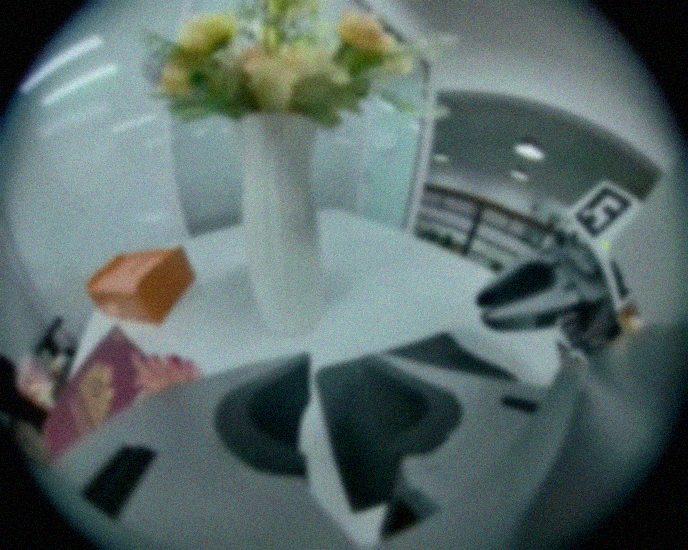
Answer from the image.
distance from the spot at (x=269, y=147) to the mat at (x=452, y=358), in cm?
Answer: I get 30.7 cm.
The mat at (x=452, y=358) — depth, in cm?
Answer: I'd say 18.4 cm.
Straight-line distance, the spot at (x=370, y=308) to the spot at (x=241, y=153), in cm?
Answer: 26.0 cm or so.
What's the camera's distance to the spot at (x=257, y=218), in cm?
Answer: 12.9 cm, roughly.
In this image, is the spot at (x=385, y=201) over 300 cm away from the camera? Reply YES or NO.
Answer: NO.
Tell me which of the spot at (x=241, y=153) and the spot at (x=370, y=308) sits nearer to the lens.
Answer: The spot at (x=241, y=153) is in front.
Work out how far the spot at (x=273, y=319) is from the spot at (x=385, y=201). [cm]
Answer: approx 215.6 cm
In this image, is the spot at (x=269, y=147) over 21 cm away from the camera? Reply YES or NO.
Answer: NO.
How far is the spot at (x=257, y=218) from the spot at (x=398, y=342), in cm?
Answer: Roughly 22.6 cm.
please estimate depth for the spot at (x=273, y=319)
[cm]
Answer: Roughly 19.2 cm.
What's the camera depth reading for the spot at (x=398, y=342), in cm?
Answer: Its depth is about 21.2 cm.
